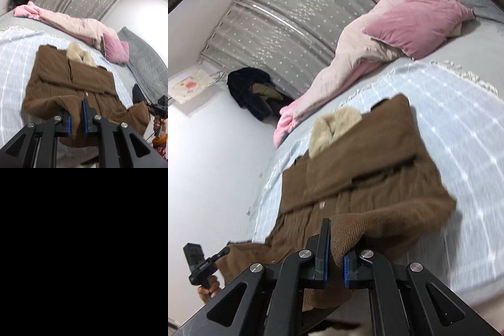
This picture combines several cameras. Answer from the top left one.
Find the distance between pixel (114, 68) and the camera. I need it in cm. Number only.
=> 97.0
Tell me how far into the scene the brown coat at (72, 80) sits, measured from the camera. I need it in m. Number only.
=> 0.383
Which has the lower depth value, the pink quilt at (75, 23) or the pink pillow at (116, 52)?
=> pink quilt
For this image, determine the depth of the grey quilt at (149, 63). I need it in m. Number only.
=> 1.141
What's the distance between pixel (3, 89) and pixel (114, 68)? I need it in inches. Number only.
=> 39.8
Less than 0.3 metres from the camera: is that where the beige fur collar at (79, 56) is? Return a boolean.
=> false
